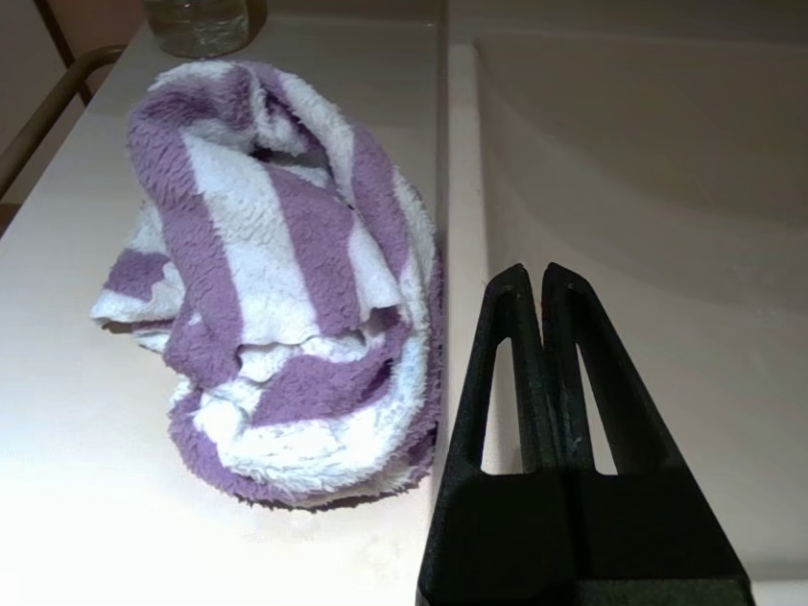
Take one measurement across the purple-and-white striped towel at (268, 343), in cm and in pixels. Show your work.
True size ≈ 16.9 cm
Endpoints: (264, 504), (275, 67)
Size in pixels = √((275 − 264)² + (504 − 67)²) = 437 px
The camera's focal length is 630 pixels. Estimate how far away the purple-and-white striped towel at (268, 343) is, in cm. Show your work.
Depth = focal length × true size ÷ size in pixels = 630 × 16.9 ÷ 437 = 24.4 cm
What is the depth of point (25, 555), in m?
0.208
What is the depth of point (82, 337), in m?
0.269
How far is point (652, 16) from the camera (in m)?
0.368
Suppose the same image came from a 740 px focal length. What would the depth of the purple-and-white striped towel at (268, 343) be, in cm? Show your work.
Depth = focal length × true size ÷ size in pixels = 740 × 16.9 ÷ 437 = 28.6 cm
